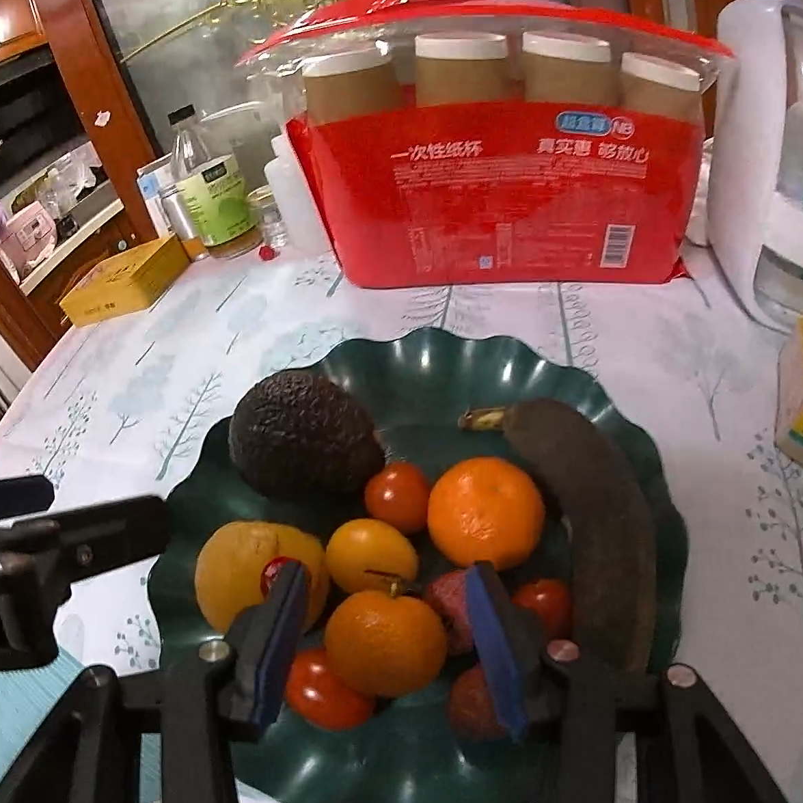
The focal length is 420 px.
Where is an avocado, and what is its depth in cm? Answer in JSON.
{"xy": [303, 443], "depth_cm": 16.6}
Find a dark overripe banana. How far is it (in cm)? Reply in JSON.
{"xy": [597, 525], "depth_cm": 13.6}
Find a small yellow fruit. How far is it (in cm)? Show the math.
Location: (372, 555)
Edges: (325, 555), (417, 555)
Apparent span = 417 - 325 = 92 px
True span ≈ 3.5 cm
Distance = focal length × true span / apparent span = 420 × 3.5 / 92 = 16.0 cm
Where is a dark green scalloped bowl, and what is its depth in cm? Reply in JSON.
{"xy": [419, 778], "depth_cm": 11.9}
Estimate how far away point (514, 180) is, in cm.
20.7
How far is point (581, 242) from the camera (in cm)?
24.1
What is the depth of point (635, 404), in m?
0.205
